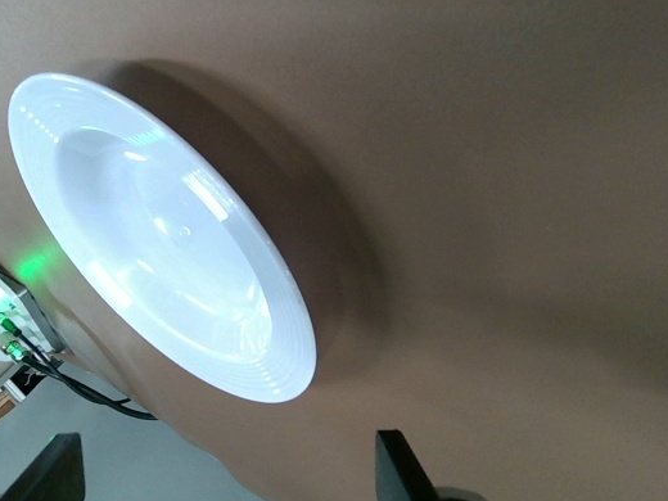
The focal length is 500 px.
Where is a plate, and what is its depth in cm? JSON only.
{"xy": [150, 224], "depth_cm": 31.1}
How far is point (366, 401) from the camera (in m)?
0.297
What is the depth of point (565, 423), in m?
0.204
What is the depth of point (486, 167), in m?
0.155
